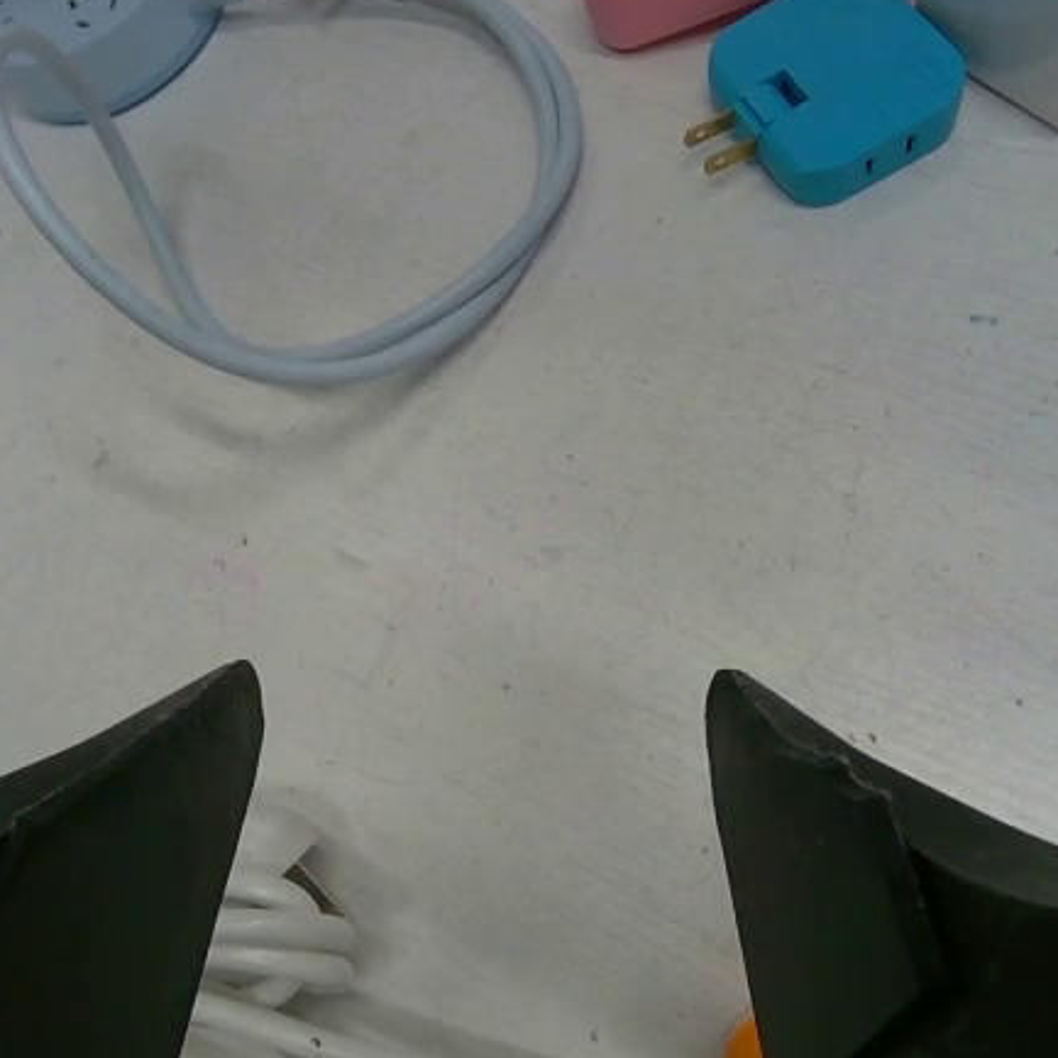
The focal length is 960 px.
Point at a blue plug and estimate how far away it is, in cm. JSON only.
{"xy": [839, 84], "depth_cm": 26.9}
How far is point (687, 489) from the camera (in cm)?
25.9
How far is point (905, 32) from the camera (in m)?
0.267
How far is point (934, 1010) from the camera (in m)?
0.069
